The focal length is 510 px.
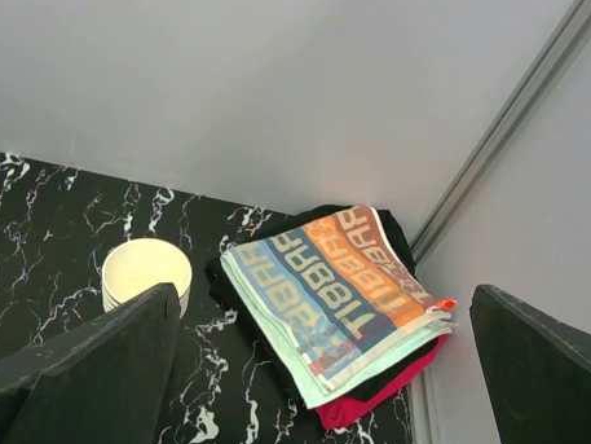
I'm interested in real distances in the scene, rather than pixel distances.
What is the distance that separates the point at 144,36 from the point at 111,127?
15.8cm

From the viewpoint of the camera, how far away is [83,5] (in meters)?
0.59

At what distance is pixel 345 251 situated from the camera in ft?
2.48

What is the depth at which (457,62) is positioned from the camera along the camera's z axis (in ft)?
2.02

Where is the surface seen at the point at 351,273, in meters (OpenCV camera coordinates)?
(0.080, 0.074, 0.720)

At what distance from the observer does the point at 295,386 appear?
0.61 metres

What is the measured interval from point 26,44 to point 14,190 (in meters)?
0.21

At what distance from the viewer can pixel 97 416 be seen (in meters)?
0.10

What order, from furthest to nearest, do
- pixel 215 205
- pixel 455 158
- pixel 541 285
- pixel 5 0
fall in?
pixel 215 205, pixel 455 158, pixel 5 0, pixel 541 285

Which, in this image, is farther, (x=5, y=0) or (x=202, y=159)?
(x=202, y=159)

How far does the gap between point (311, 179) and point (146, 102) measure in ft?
0.84

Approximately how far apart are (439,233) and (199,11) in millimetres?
478

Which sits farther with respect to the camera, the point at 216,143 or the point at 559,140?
the point at 216,143

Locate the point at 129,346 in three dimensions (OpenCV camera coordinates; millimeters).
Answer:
(-36, 27, 114)

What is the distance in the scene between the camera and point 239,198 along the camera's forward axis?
32.16 inches

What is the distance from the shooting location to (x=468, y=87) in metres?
0.64

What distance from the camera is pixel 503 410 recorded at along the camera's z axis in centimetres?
12.0

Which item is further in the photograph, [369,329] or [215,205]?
[215,205]

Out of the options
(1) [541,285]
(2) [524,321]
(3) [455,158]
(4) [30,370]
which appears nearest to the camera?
(4) [30,370]

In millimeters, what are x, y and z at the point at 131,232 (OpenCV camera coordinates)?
(-231, 15, 732)

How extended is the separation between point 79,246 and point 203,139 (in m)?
0.22

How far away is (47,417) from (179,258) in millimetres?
479

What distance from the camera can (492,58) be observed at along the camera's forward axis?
0.61m
